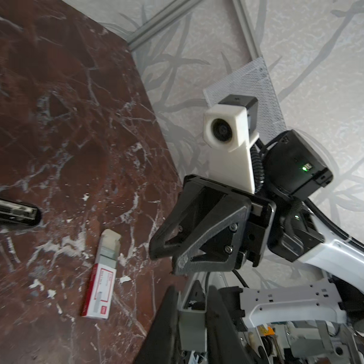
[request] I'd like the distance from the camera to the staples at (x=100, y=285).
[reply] About 32cm
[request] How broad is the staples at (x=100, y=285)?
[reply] About 4cm
